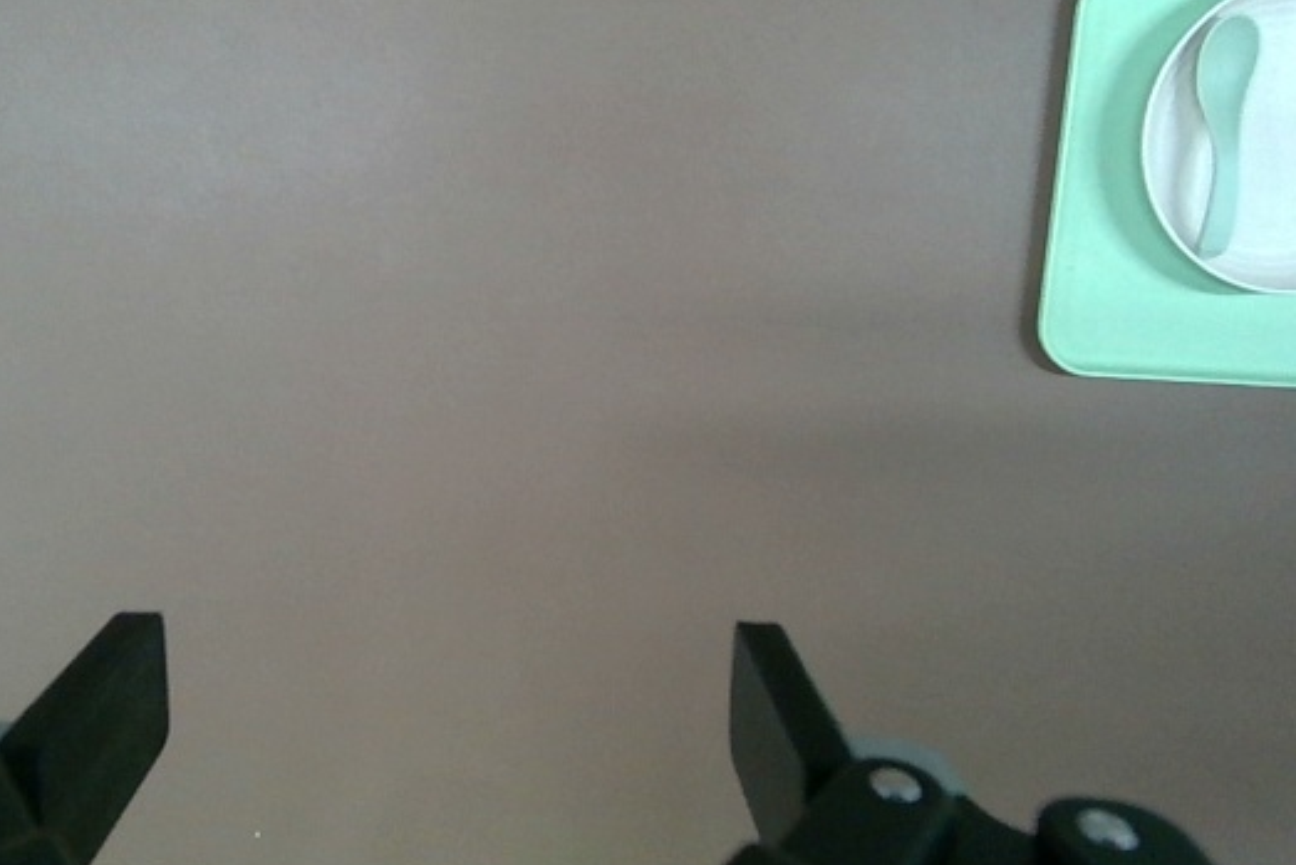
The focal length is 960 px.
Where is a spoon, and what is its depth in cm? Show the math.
Location: (1227, 55)
Edge pixels: (1209, 257), (1231, 15)
Span in the image = √((1231 - 1209)² + (257 - 15)²) = 243 px
Real span ≈ 14.9 cm
Depth = focal length × real span / span in the image = 960 × 14.9 / 243 = 58.9 cm
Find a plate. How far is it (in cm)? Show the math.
Location: (1178, 152)
Edge pixels: (1219, 3), (1219, 276)
Span in the image = 276 - 3 = 273 px
Real span ≈ 16.9 cm
Depth = focal length × real span / span in the image = 960 × 16.9 / 273 = 59.4 cm
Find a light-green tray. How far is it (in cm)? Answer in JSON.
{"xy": [1133, 313], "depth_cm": 62.2}
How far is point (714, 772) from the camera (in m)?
0.674
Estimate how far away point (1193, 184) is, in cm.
60.1
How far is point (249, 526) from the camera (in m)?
0.662
